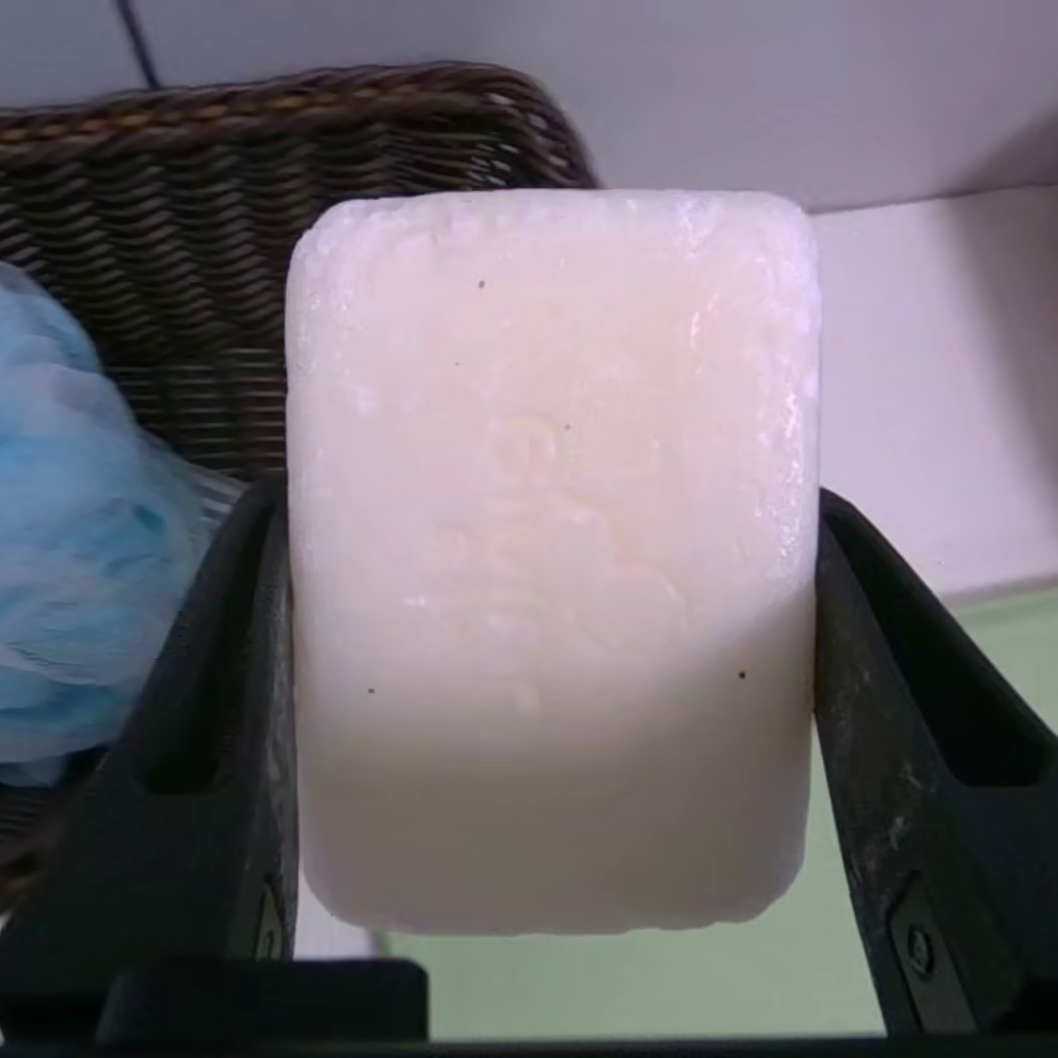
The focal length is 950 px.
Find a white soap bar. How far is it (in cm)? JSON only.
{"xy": [553, 340], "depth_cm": 10.9}
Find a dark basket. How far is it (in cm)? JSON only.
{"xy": [149, 193], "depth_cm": 27.6}
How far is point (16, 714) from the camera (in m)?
0.237
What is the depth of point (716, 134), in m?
0.330
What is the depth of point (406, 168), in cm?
28.6
